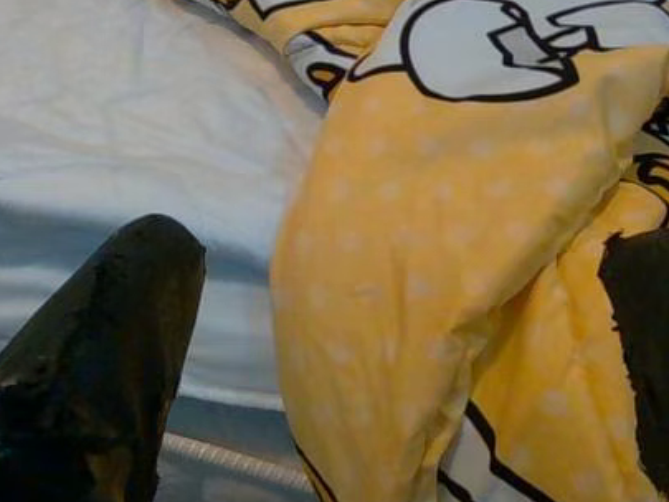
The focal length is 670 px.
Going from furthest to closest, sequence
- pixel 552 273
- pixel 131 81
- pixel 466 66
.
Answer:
pixel 131 81 > pixel 466 66 > pixel 552 273

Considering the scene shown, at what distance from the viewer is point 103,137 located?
0.414 m

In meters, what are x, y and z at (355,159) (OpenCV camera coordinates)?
(0.011, -0.046, 0.334)

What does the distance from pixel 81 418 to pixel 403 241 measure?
24.4 cm

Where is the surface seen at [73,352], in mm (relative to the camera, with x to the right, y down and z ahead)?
(-26, 10, 68)

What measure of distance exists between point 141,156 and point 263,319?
0.133m

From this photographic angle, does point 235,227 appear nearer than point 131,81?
Yes

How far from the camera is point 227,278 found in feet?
1.156

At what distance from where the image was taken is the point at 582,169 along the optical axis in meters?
0.301

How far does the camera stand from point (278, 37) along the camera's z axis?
1.429 feet

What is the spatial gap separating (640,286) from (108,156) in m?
0.358

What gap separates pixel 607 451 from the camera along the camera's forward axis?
0.841 ft

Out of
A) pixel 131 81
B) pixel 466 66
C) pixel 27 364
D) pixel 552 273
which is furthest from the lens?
pixel 131 81

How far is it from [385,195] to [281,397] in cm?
11.3

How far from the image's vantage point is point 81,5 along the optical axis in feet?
1.768

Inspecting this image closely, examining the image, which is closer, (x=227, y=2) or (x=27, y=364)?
(x=27, y=364)

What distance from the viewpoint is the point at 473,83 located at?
0.345 m

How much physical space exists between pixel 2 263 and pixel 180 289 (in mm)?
326

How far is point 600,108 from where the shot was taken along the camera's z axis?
31.2cm

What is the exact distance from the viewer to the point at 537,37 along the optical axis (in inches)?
14.89

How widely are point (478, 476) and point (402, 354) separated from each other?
5.8 centimetres

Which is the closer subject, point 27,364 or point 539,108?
point 27,364

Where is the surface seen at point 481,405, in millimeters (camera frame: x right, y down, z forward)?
(62, 65, 288)
